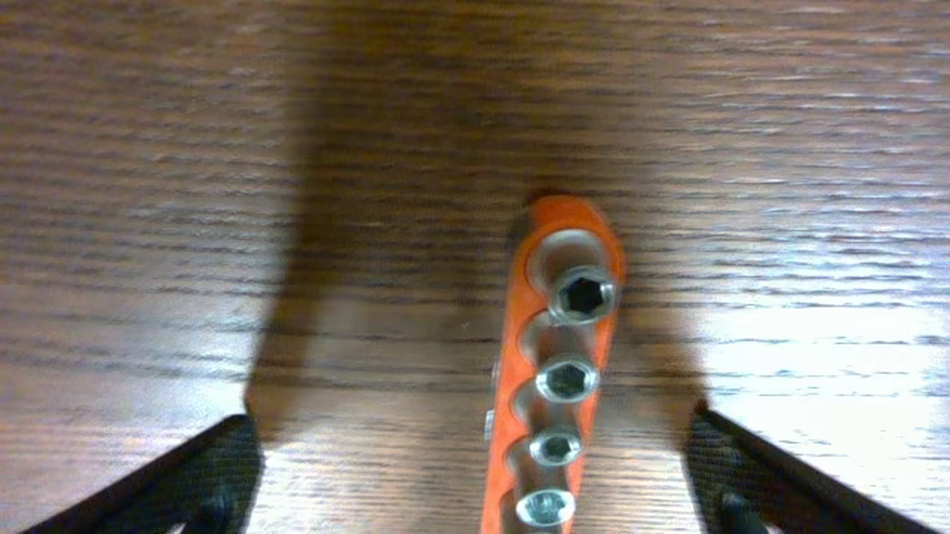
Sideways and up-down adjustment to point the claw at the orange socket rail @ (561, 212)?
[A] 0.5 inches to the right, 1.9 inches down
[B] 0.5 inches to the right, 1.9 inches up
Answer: B
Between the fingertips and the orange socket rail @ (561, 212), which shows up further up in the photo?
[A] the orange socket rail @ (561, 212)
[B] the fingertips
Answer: A
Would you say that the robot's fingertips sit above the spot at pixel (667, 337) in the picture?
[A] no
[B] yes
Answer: A
